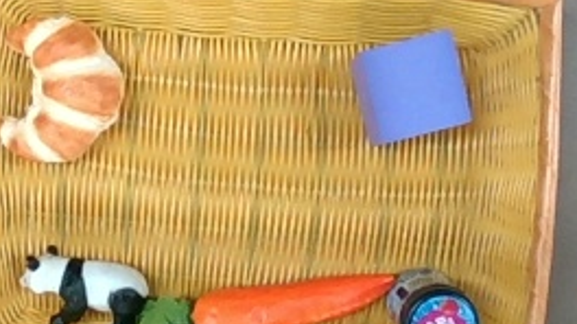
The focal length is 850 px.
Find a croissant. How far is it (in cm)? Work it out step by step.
Pixel: (77, 86)
Edges: (56, 160), (69, 18)
Size in the image = sqrt((69 - 56)**2 + (160 - 18)**2) = 143 px
Real size ~ 9.5 cm
Depth = focal length * real size / size in the image = 850 * 9.5 / 143 = 56.5 cm
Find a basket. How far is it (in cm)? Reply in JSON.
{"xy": [239, 174], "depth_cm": 60.7}
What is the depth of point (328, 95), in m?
0.60
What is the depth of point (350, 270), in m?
0.61
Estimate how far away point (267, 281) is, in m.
0.61
